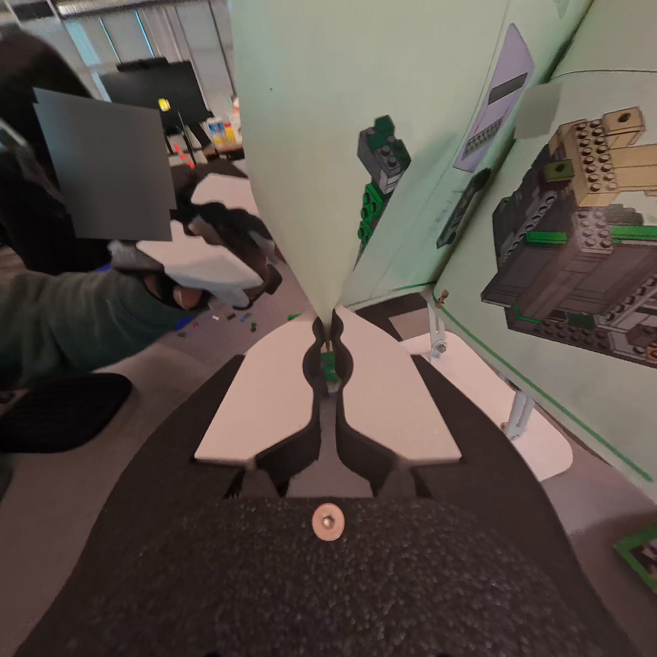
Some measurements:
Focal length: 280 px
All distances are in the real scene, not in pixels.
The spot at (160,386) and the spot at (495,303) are 48cm apart.
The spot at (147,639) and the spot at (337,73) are 14cm apart.
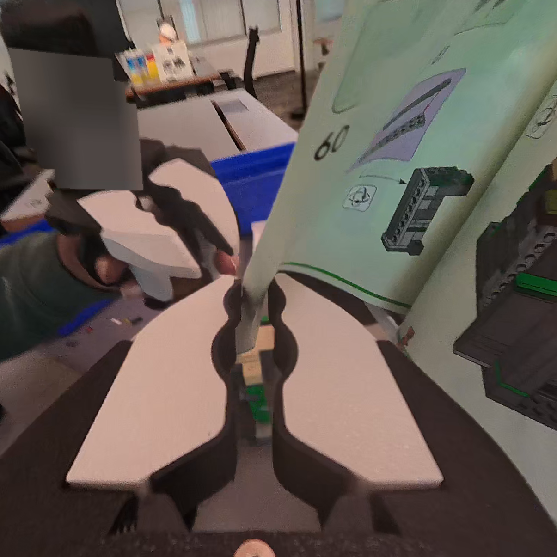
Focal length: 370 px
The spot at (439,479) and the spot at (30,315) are 37cm apart.
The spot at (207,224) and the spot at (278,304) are 8cm apart.
